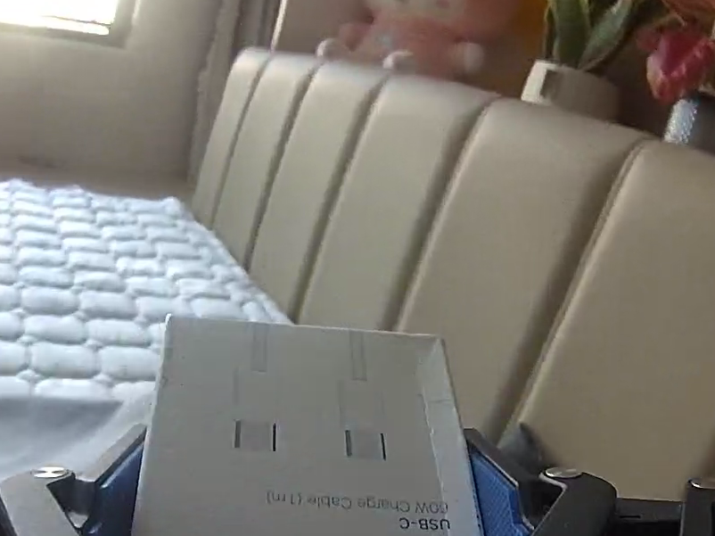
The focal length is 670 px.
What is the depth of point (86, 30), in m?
1.927
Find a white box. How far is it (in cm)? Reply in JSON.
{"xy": [308, 486], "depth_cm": 11.7}
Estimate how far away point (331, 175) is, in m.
0.829
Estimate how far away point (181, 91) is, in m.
2.036
